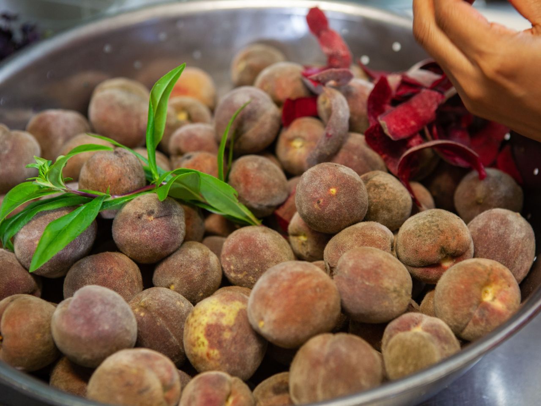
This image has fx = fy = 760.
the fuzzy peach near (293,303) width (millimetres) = 56
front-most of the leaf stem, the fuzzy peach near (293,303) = fuzzy peach
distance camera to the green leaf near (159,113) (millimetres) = 569
